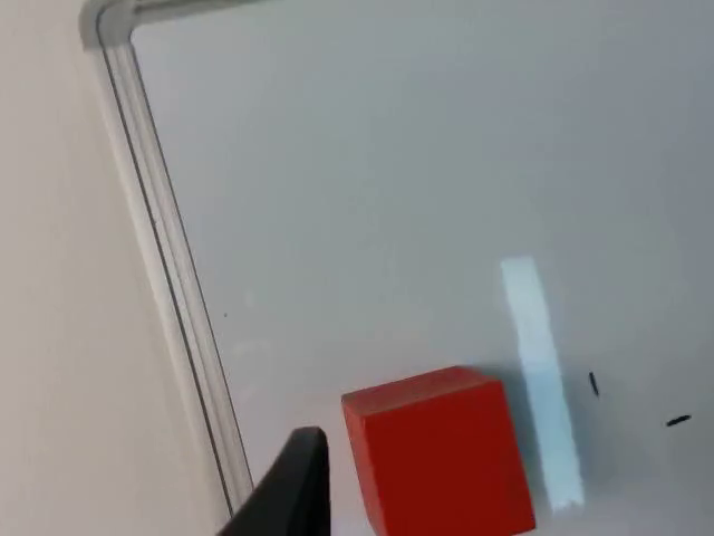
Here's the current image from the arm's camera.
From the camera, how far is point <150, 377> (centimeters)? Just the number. 26.2
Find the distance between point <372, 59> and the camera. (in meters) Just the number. 0.292
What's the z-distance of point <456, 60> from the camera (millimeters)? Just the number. 299
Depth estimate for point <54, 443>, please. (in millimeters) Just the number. 254
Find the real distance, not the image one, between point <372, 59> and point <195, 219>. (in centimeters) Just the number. 10.1
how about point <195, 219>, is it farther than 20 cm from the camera Yep
